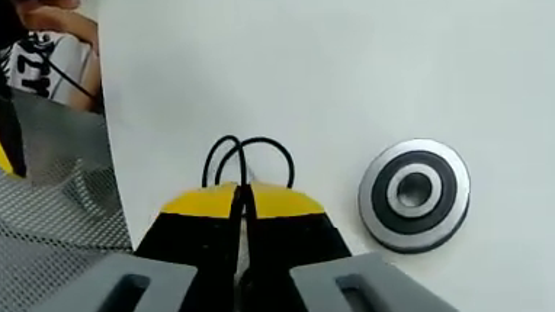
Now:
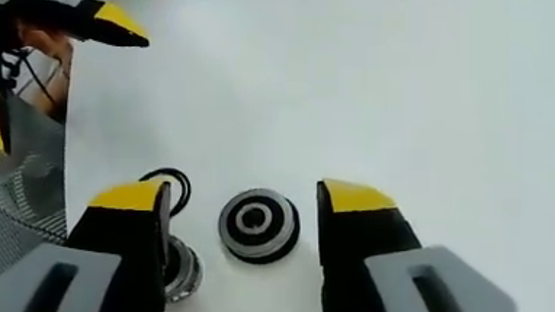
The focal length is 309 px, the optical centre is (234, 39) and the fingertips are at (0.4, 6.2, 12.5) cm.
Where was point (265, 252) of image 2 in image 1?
[435, 237]
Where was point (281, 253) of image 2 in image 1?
[449, 235]
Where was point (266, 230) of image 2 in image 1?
[435, 206]
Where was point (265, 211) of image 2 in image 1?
[430, 176]
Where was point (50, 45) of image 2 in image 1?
[65, 22]
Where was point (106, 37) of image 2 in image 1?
out of view
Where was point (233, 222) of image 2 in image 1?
[383, 199]
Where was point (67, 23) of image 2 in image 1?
out of view
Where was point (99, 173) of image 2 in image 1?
[156, 167]
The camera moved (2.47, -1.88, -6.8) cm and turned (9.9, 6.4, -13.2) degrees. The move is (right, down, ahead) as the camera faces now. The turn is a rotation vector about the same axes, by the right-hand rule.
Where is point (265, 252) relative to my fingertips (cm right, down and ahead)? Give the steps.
Same point in image 1: (435, 237)
Lens distortion: too large to triangulate
Depth: about 13.0 cm
Right of the camera: about 1.6 cm
Down from the camera: about 10.8 cm
From the fingertips = (right, down, depth) - fingertips = (1.6, 10.8, 13.0) - (0.4, 6.2, 12.5) = (1.2, 4.6, 0.5) cm
Between the fingers? no
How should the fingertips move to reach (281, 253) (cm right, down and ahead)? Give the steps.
Same point in image 1: (449, 235)
Lens distortion: too large to triangulate
Depth: about 13.3 cm
Right of the camera: about 2.4 cm
Down from the camera: about 11.2 cm
From the fingertips = (right, down, depth) - fingertips = (2.4, 11.2, 13.3) - (0.4, 6.2, 12.5) = (2.0, 5.0, 0.8) cm
Between the fingers? no
